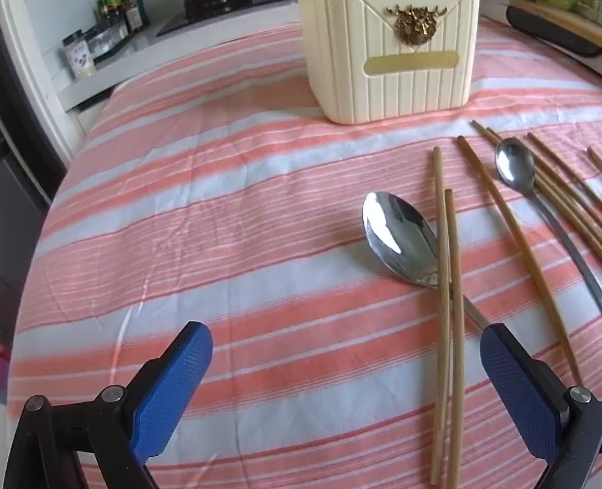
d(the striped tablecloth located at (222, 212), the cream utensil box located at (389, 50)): 19.3 centimetres
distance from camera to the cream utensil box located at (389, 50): 23.1 centimetres
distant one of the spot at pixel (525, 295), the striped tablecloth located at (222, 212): the striped tablecloth located at (222, 212)
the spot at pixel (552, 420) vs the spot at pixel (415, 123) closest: the spot at pixel (552, 420)
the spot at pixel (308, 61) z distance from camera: 31.9 centimetres
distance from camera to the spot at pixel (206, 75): 44.5 centimetres
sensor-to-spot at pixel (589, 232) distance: 16.3 centimetres
